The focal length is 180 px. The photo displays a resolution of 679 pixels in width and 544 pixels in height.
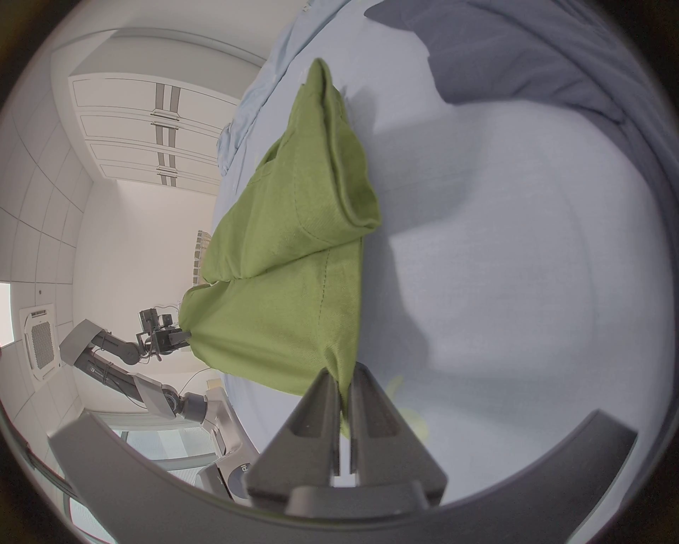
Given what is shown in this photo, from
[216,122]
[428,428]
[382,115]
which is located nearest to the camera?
[428,428]

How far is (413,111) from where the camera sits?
7.9 cm

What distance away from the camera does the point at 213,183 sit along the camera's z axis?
1731mm

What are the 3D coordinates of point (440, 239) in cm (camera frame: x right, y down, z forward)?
(4.3, -1.4, 7.0)

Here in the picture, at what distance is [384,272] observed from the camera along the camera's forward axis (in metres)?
0.089

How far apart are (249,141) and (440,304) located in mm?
625

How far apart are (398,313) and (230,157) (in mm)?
1012

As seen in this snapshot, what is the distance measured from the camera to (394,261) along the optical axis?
0.086 meters

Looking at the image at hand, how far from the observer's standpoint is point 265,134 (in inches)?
12.23

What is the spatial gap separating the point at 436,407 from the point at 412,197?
0.318 feet

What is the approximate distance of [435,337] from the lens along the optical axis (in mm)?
69

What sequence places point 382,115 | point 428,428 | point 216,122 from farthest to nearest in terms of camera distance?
point 216,122 > point 382,115 > point 428,428

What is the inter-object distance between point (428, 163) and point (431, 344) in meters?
0.082

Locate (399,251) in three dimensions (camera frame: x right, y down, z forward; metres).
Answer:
(0.029, -0.010, 0.085)

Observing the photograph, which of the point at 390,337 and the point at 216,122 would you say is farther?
the point at 216,122

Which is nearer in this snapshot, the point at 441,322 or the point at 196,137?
the point at 441,322

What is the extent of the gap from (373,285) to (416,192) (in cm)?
5.1

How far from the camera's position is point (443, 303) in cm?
6.8

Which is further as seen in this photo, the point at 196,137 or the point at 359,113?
the point at 196,137

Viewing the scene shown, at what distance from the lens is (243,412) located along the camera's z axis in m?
0.287

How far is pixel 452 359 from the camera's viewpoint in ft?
0.204

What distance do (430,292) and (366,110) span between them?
13.3cm

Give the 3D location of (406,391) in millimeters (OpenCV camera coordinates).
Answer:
(32, 56, 74)
